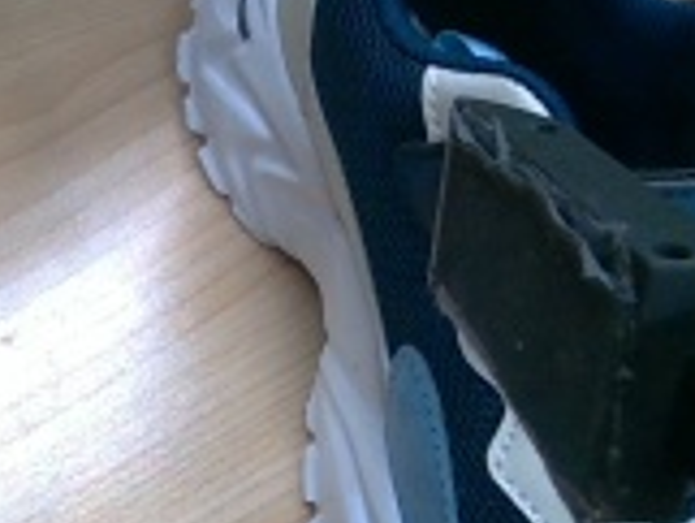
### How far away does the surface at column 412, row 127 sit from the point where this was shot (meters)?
~0.169m.

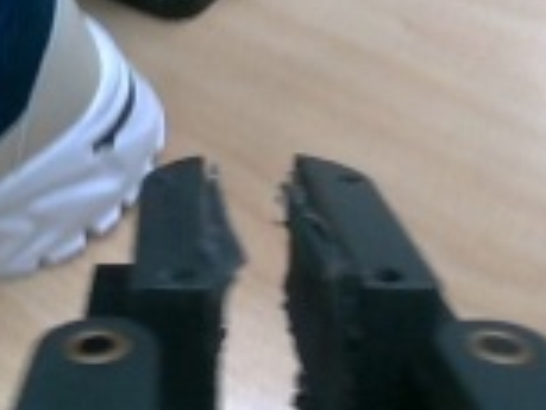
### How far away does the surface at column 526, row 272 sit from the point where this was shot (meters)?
~0.242m.

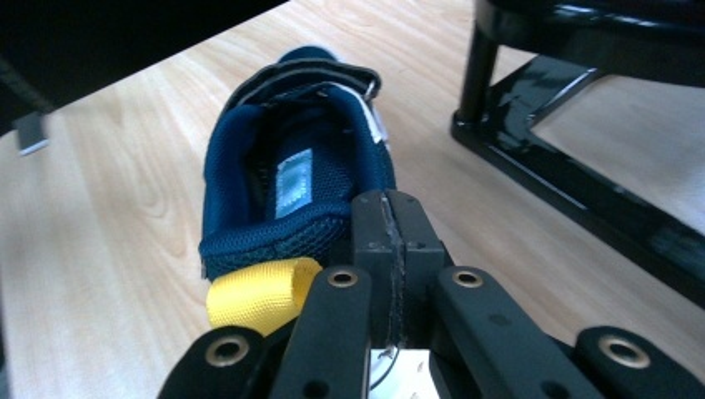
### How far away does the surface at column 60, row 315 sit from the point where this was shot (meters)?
~0.200m.

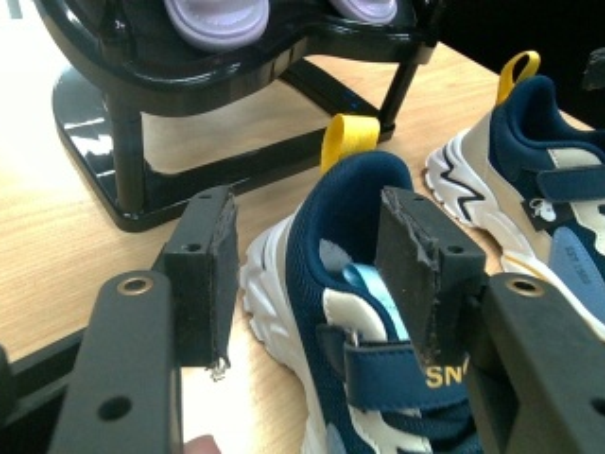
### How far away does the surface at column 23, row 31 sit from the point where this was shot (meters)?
~0.381m.

